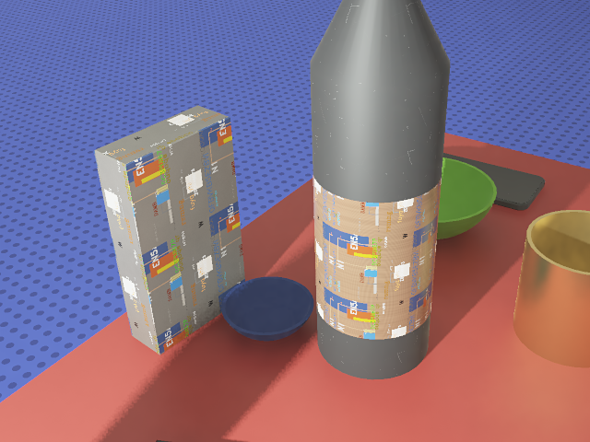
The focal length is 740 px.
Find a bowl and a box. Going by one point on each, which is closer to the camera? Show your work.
Bowl: at (267, 308), depth ≈ 62.3 cm
Box: at (173, 223), depth ≈ 54.5 cm
Compare the depths: 54.5 < 62.3
Closer to the camera: box
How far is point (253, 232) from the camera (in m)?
0.73
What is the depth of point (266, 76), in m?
3.40
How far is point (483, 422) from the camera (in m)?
0.52
